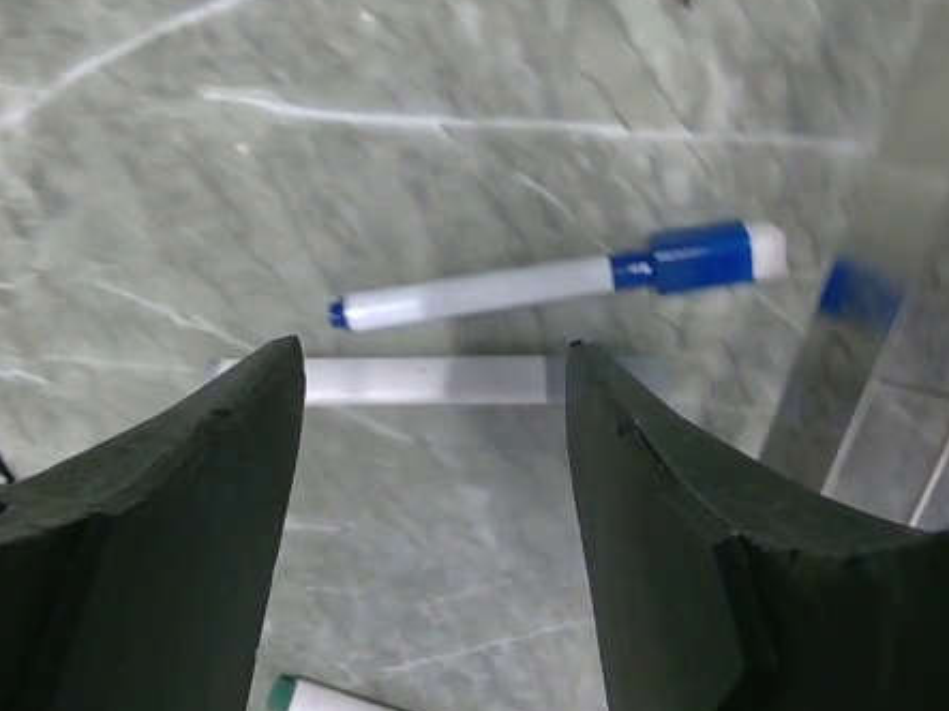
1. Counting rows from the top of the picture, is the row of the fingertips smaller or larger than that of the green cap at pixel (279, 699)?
smaller
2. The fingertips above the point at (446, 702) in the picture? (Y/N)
Y
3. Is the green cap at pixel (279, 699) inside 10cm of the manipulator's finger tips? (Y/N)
N
